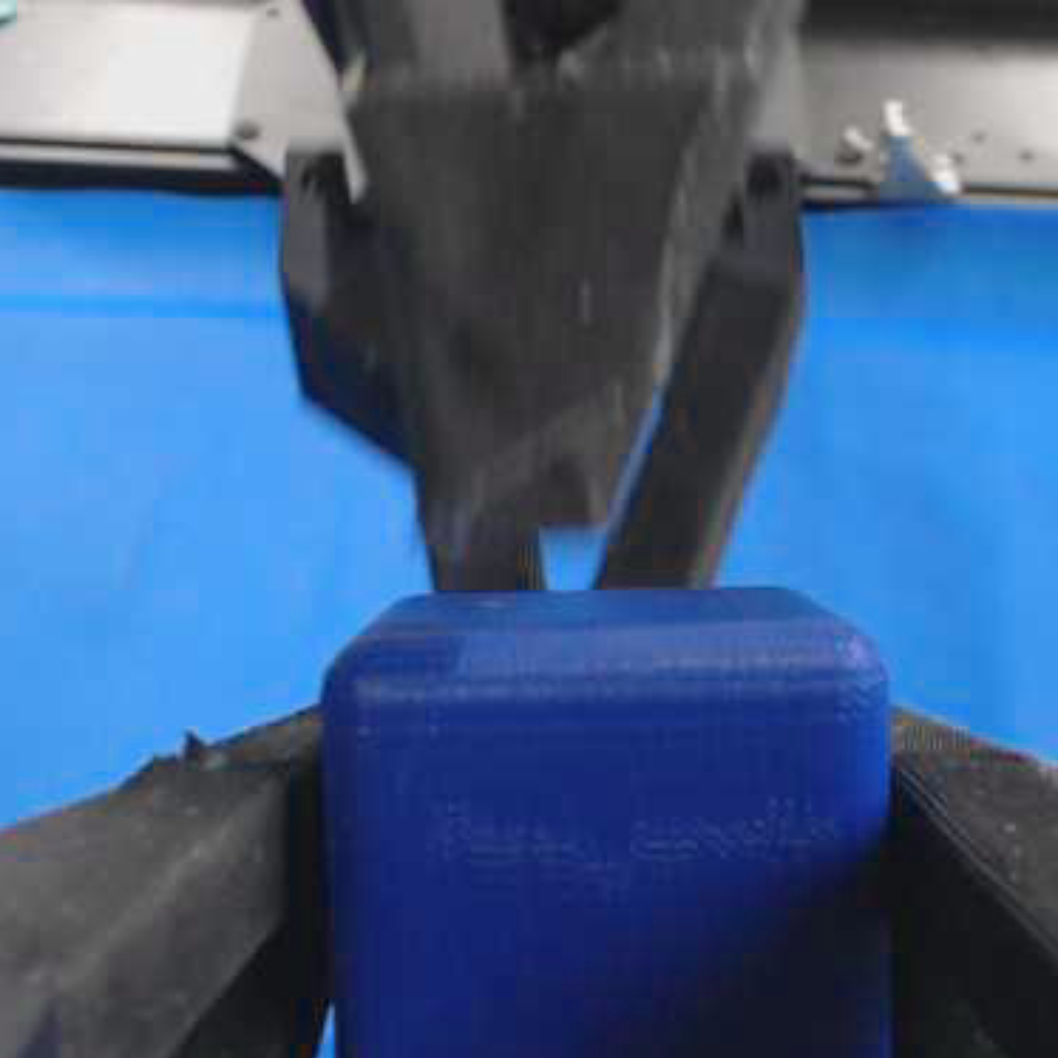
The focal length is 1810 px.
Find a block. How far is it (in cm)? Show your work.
Location: (608, 866)
Edges: (328, 876), (873, 869)
Size in the image = sqrt((873 - 328)^2 + (876 - 869)^2) = 545 px
Real size: about 4.2 cm
Depth = focal length * real size / size in the image = 1810 * 4.2 / 545 = 13.9 cm
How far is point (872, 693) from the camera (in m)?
0.14
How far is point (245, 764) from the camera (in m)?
0.14
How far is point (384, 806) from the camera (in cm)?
13.9
